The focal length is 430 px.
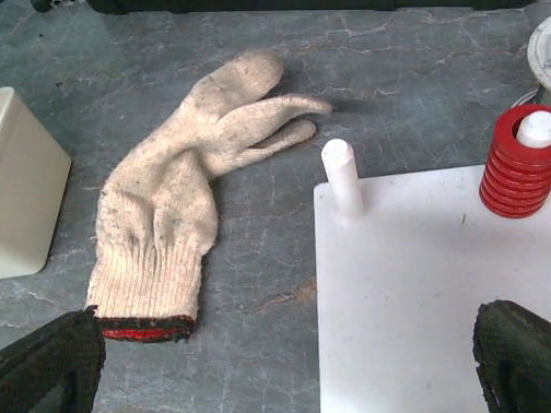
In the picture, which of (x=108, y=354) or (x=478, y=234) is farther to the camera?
(x=108, y=354)

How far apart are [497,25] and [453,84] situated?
59 millimetres

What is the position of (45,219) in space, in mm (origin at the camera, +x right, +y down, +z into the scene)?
(-156, 8, 286)

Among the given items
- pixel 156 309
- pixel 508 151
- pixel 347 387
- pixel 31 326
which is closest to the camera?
pixel 508 151

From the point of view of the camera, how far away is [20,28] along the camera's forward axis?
17.03 inches

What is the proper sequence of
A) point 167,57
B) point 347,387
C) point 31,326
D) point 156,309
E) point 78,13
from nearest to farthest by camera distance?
point 347,387
point 156,309
point 31,326
point 167,57
point 78,13

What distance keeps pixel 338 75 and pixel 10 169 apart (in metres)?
0.222

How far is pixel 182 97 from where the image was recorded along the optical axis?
322mm

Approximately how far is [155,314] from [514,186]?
19.0 cm

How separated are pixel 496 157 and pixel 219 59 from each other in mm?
228

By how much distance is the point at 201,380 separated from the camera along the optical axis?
222 millimetres

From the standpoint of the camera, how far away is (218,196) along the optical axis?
0.892 ft

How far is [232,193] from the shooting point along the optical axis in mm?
270

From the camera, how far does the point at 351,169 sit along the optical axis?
18.4cm

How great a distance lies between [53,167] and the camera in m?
0.302

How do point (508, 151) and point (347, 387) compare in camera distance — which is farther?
point (347, 387)

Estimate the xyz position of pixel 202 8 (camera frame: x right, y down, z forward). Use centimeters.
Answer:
(-6.3, -17.2, 35.7)

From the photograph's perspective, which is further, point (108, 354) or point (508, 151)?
point (108, 354)

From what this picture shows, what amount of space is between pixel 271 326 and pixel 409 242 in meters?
0.083

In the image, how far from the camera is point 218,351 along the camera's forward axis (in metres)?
0.227

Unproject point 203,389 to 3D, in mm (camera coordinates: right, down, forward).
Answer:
(-36, 92, 219)

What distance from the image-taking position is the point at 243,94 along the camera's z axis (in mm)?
252
